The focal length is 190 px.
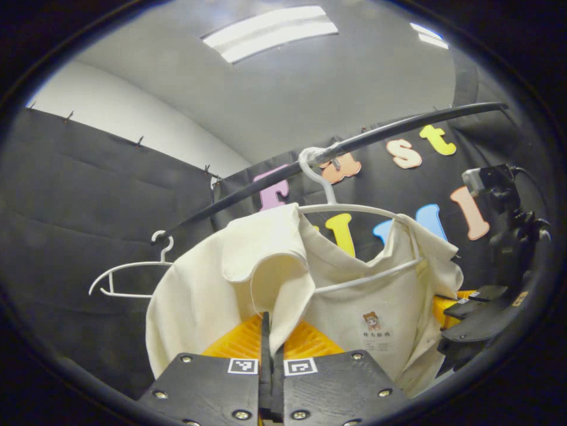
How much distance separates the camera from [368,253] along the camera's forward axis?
778 mm

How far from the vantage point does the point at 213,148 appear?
2054mm

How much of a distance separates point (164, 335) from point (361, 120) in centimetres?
274.2

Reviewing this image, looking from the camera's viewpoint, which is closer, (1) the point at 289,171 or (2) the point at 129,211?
(1) the point at 289,171

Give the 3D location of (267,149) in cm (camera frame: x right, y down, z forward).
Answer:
(-23.0, -105.9, 265.1)

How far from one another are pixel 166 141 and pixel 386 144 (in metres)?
1.758

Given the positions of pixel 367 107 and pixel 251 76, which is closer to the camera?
pixel 251 76

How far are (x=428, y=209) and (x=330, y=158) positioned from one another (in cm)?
75.3

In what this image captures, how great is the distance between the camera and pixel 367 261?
764 mm

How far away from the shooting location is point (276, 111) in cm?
194.9

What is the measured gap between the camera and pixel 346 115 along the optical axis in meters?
2.001

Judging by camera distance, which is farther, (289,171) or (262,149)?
(262,149)

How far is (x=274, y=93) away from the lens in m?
1.668

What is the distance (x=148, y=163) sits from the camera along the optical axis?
3.049 ft

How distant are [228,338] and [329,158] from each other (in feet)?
0.829

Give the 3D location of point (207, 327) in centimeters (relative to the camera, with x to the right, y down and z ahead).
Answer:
(-6.0, 10.6, 11.8)

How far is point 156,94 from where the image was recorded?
1.327 m

